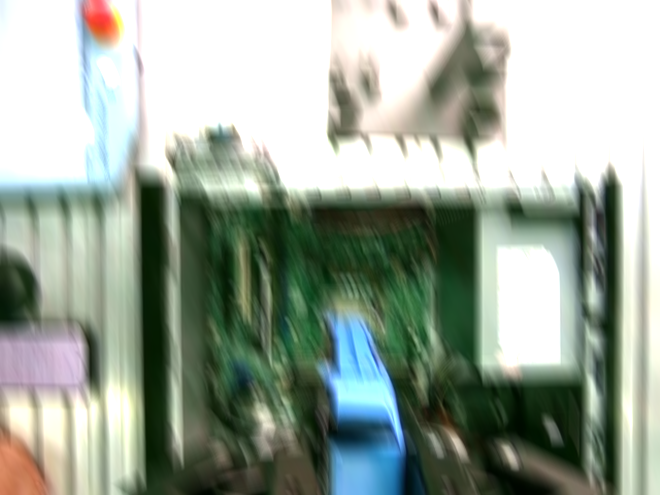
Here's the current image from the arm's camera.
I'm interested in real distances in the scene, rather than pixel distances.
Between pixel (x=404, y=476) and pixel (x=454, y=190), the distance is 8.8 inches.
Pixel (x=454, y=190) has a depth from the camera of 11.8 inches.
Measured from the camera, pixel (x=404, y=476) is 4.6 inches away.
